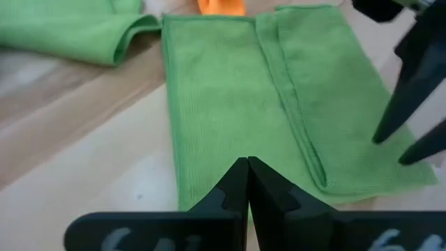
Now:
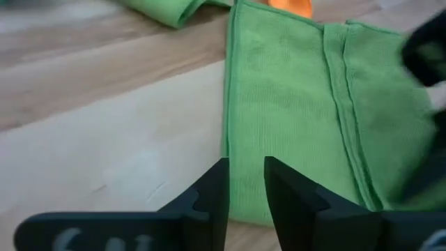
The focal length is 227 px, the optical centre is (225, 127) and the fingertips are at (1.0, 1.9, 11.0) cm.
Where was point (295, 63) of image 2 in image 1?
[232, 63]
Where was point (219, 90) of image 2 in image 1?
[165, 112]
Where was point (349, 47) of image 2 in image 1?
[283, 31]
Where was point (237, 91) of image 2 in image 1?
[180, 107]
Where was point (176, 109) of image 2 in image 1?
[129, 141]
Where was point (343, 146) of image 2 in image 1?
[290, 129]
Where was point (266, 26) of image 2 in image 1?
[198, 35]
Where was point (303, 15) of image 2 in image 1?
[235, 14]
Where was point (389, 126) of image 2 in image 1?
[334, 97]
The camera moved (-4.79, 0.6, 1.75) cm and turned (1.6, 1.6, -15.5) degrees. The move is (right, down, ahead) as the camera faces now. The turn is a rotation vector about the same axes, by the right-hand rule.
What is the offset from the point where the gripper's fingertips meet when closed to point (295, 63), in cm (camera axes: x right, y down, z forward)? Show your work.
Match in image 1: (232, 63)
Lens distortion: small
Corrected for the turn = (232, 63) rotated by (-1.6, -1.6, 15.5) degrees = (242, 73)
Disparity in x = 242 - 295 = -53 px
Pixels from centre = 242 - 225 = 17 px
Depth = (focal length * move right - pixels from centre * move ahead) / disparity = (227 * (-4.79) - 17 * 1.75) / (-53) = (-1087.33 - 29.75) / (-53) = -1117.08 / (-53) = 21.1 cm
Right of the camera ≈ 6.6 cm
Down from the camera ≈ -6.1 cm
From the fingertips = (right, down, depth) - fingertips = (6.6, -6.1, 21.1) - (1.0, 1.9, 11.0) = (5.6, -8.0, 10.1) cm
Between the fingers? no
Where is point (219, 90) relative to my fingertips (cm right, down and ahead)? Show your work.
Match in image 1: (165, 112)
Lens distortion: small
Corrected for the turn = (165, 112) rotated by (-1.6, -1.6, 15.5) degrees = (164, 102)
Disparity in x = 164 - 219 = -55 px
Pixels from centre = 164 - 225 = -61 px
Depth = (focal length * move right - pixels from centre * move ahead) / disparity = (227 * (-4.79) - (-61) * 1.75) / (-55) = (-1087.33 - (-106.75)) / (-55) = -980.58 / (-55) = 17.8 cm
Right of the camera = (x - centre x) * depth / focal length = (219 - 225) * 17.8 / 227 = -0.5 cm
Down from the camera = (y - centre y) * depth / focal length = (90 - 127) * 17.8 / 227 = -2.9 cm
From the fingertips = (right, down, depth) - fingertips = (-0.5, -2.9, 17.8) - (1.0, 1.9, 11.0) = (-1.5, -4.8, 6.8) cm
Between the fingers? no
